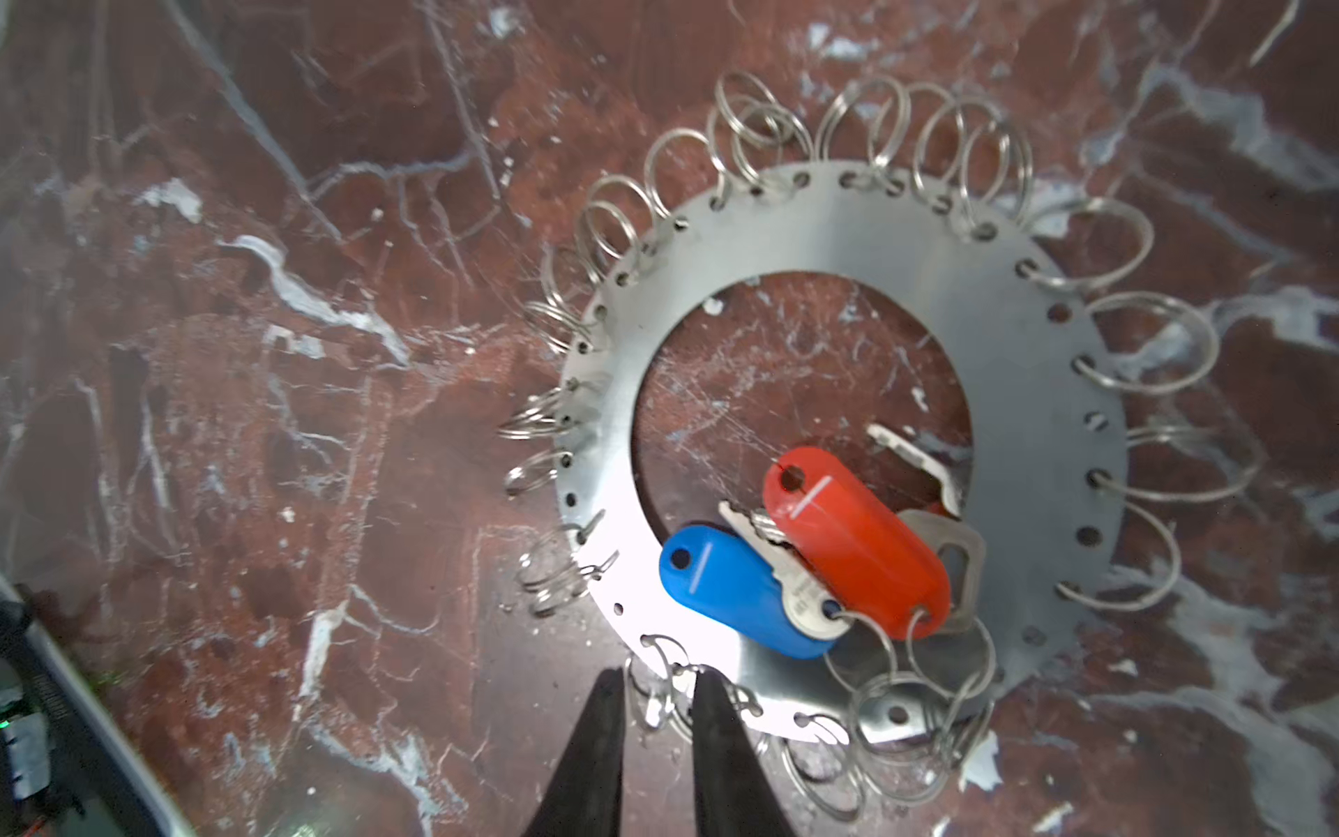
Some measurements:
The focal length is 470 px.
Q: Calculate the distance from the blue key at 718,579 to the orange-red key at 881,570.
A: 4.0 cm.
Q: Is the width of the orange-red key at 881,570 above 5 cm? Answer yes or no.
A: No.
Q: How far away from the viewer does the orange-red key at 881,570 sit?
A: 10.9 cm.
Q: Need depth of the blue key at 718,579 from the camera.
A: 12.6 cm.
